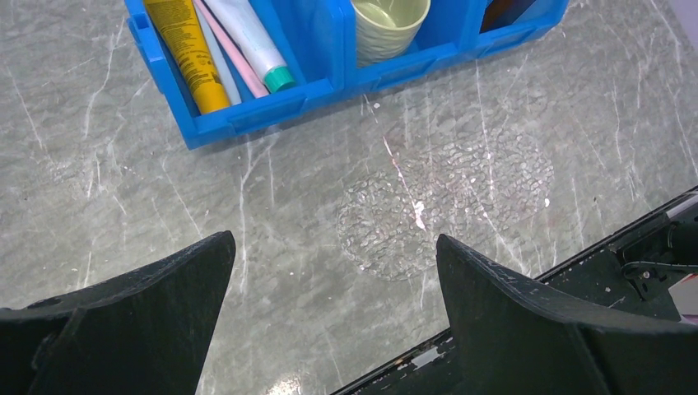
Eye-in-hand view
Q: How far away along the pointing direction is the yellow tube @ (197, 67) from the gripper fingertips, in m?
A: 0.222 m
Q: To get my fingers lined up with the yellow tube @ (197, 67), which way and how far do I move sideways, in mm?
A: 137 mm left
